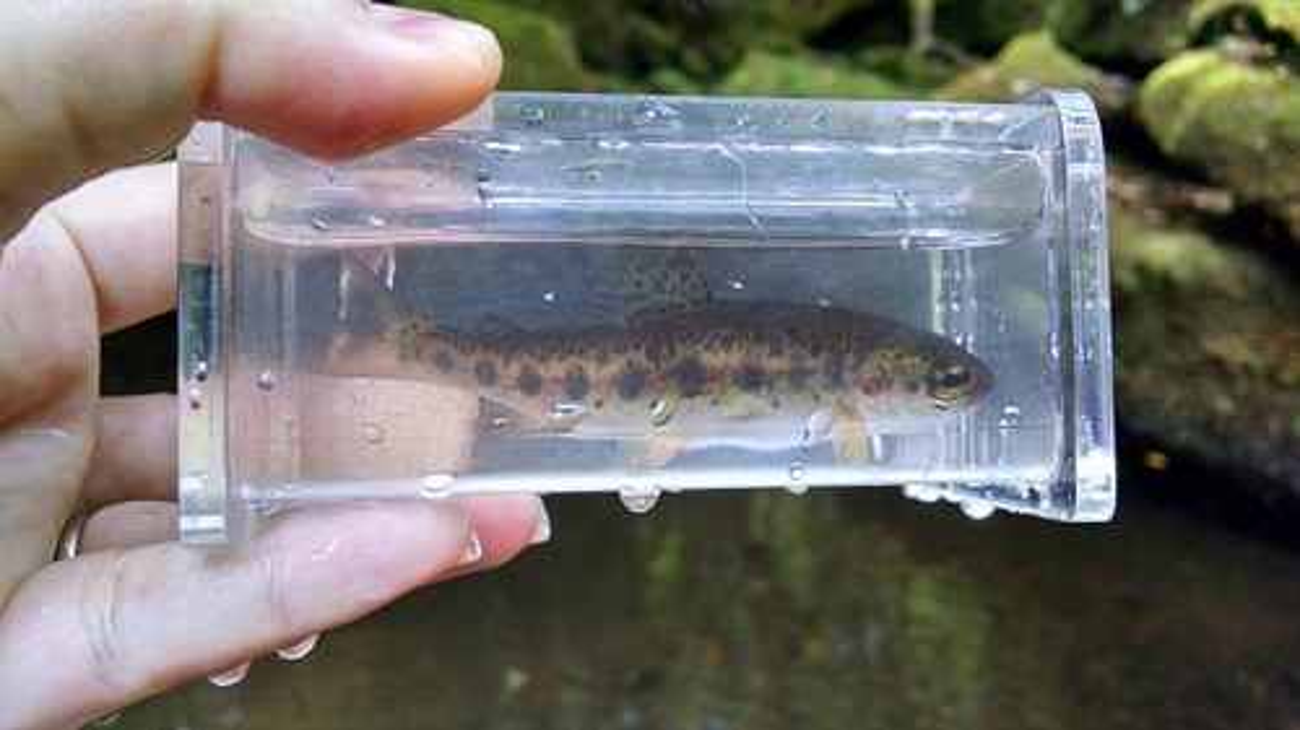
1. Is the transparent container less than 8 inches away from where the picture was taken? Yes or no?
no
2. Is the rainbow trout less than 20 inches away from where the picture was taken? Yes or no?
yes
3. Is pixel x=830, y=341 less than 6.7 inches away from where the picture was taken? Yes or no?
no
4. Is pixel x=518, y=401 less than 6.9 inches away from where the picture was taken? Yes or no?
no
5. Is pixel x=934, y=138 less than 6 inches away from where the picture was taken? Yes or no?
no
6. Is pixel x=58, y=398 less than 9 inches away from where the picture was taken? Yes or no?
no
7. distance from the rainbow trout at x=679, y=367 to pixel x=58, y=398, in inches? Roughly is fine.
3 inches
